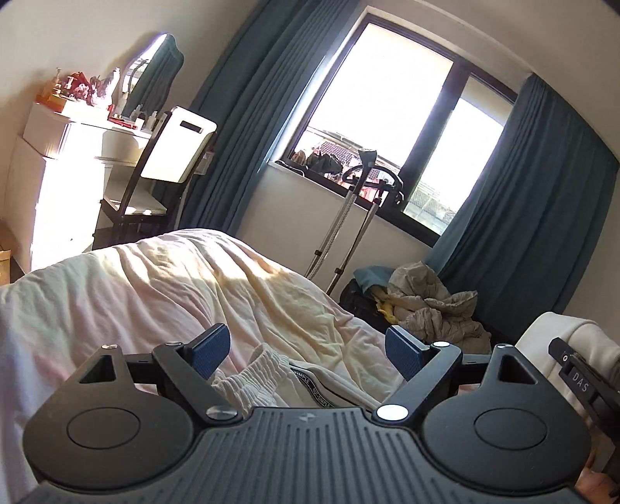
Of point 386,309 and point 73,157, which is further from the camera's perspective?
point 386,309

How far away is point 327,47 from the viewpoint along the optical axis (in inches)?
58.76

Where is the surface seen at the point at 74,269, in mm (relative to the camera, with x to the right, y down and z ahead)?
(-298, 13, 286)

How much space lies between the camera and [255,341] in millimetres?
408

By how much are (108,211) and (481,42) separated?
2.527 metres

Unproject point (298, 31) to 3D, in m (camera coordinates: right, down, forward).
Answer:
(-0.052, -1.507, 1.486)

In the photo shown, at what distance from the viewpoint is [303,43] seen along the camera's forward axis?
150.0 centimetres

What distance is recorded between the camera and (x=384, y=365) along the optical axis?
1.697 feet

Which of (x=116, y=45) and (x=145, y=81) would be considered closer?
(x=116, y=45)

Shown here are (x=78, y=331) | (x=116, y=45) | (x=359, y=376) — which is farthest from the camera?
(x=116, y=45)

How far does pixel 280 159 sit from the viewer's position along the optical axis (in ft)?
6.125

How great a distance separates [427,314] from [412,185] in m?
0.913

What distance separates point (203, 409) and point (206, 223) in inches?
74.21

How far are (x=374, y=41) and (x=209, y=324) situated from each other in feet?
7.259

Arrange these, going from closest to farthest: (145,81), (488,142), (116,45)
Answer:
(116,45), (145,81), (488,142)

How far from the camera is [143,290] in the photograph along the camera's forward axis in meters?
0.347

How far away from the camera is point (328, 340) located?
0.499 meters

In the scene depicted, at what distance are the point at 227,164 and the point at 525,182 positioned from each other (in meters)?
1.929

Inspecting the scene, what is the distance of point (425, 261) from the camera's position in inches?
64.43

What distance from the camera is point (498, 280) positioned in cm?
157.5

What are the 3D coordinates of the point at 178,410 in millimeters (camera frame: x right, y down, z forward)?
(-30, 36, 58)

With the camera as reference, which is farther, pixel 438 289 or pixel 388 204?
pixel 388 204

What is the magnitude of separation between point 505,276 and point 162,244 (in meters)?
1.879
